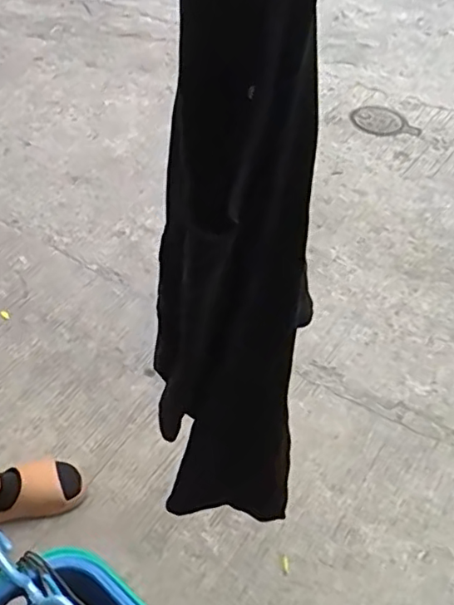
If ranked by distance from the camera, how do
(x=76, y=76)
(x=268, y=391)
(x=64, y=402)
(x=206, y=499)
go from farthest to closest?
1. (x=76, y=76)
2. (x=64, y=402)
3. (x=206, y=499)
4. (x=268, y=391)

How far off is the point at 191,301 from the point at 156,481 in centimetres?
68.2

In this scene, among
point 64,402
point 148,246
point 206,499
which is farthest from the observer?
point 148,246

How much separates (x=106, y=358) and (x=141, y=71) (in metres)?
1.165

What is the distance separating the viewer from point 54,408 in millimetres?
1181

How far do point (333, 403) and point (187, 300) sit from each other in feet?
2.695

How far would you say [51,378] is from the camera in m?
1.228

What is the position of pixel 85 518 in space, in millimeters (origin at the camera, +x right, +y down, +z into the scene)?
(-262, 400, 1039)

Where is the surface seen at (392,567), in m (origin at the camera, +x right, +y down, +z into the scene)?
(0.293, 0.473, 1.036)

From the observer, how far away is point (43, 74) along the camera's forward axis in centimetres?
198.7

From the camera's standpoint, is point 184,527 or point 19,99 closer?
point 184,527

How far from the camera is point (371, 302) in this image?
1.490m

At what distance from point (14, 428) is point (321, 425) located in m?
0.637

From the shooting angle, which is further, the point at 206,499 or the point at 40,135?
the point at 40,135

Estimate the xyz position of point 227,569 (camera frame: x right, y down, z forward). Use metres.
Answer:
(-0.001, 0.472, 1.009)

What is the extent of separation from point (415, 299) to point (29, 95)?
1422mm

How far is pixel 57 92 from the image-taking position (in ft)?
6.356

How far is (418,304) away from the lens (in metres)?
1.495

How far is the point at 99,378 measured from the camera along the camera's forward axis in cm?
124.1

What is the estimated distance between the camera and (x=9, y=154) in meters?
1.746

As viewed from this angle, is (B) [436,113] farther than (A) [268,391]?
Yes

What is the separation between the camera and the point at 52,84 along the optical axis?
6.432ft

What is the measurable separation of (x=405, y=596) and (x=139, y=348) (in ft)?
2.322
